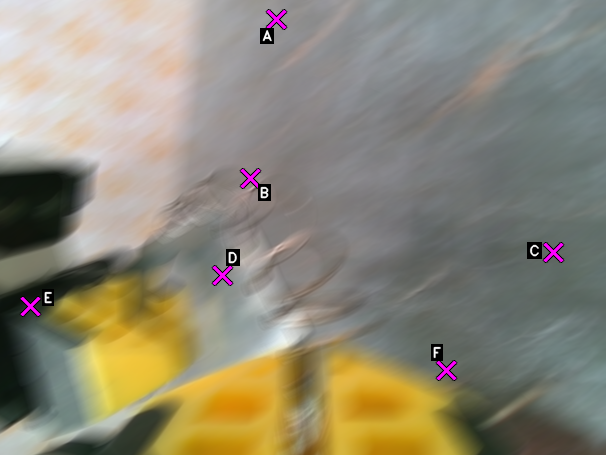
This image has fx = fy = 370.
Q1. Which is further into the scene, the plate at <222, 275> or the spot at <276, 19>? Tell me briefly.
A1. It's the spot at <276, 19>.

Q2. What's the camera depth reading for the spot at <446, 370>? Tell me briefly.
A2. The depth is 13.7 centimeters.

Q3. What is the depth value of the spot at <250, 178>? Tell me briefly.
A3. Approximately 32.0 centimeters.

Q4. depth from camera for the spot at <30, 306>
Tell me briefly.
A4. It's roughly 16.2 centimeters from the lens.

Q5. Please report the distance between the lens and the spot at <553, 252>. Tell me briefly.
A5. It's about 10.8 centimeters away.

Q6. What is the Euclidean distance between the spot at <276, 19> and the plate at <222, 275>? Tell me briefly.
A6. It comes to 25.4 centimeters.

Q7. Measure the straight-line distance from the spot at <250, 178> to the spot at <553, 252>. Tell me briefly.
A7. Somewhere around 24.9 centimeters.

